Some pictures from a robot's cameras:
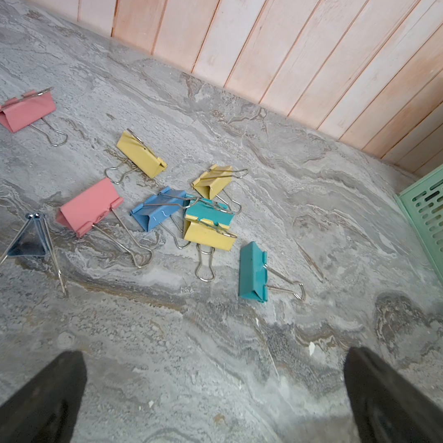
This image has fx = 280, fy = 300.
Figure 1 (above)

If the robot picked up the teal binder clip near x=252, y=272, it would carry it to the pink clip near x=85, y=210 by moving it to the left in the frame.
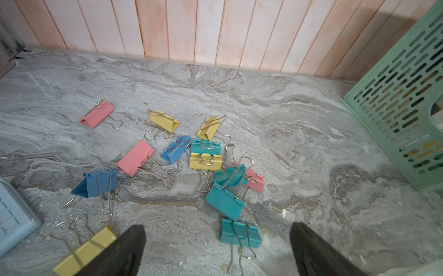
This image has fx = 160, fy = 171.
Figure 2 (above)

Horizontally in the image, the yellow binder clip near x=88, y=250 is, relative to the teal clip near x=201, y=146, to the left.
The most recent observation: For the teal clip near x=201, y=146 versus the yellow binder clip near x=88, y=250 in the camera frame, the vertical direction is up.
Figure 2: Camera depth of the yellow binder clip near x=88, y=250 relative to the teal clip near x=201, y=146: closer.
